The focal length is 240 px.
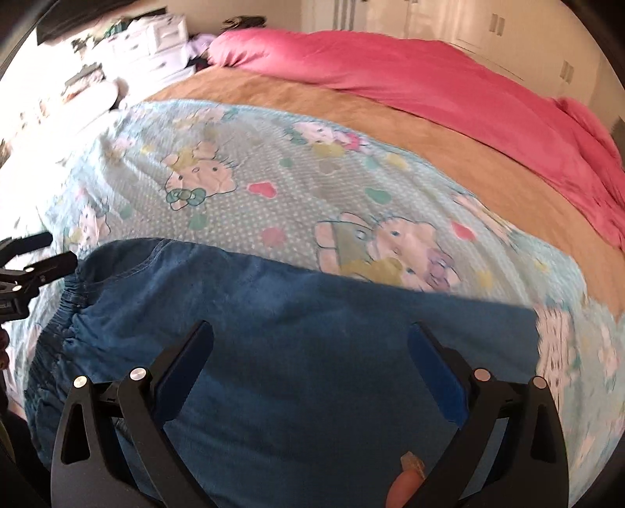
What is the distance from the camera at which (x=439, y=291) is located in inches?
6.88

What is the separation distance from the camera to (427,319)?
0.155 m

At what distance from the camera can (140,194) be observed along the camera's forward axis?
224mm

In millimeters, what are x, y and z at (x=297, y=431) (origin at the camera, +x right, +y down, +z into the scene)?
(-8, 103, 115)

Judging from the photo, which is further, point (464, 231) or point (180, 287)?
point (464, 231)

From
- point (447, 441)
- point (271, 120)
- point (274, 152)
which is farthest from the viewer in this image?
point (271, 120)

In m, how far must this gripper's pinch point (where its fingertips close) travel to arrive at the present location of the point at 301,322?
0.024

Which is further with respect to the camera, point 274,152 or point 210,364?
point 274,152

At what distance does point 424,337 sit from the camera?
0.089 meters

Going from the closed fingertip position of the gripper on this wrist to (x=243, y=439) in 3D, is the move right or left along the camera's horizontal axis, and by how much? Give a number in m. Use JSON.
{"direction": "left", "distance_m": 0.041}

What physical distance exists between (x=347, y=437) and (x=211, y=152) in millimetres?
321

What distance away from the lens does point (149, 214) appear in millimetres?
209

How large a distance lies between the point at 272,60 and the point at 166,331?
0.587 m

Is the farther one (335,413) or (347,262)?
(347,262)

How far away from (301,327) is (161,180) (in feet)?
0.778

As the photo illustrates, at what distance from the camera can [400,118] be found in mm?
357

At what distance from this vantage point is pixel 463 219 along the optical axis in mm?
214

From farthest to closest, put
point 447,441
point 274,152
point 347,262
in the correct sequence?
point 274,152
point 347,262
point 447,441

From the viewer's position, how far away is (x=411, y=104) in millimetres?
367

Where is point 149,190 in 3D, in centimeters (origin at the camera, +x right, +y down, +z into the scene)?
(-19.0, -7.9, 22.8)

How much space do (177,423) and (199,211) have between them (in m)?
0.186

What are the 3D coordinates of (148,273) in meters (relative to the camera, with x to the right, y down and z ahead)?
(-0.125, 0.012, 0.156)

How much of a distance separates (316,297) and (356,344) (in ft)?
0.135

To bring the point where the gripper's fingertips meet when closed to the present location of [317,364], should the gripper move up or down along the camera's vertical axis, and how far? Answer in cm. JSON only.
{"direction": "down", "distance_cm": 2.9}

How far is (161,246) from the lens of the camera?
0.551 ft

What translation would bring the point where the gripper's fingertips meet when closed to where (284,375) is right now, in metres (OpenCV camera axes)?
(-0.017, 0.036, 0.004)

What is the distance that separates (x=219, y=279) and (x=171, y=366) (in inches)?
3.87
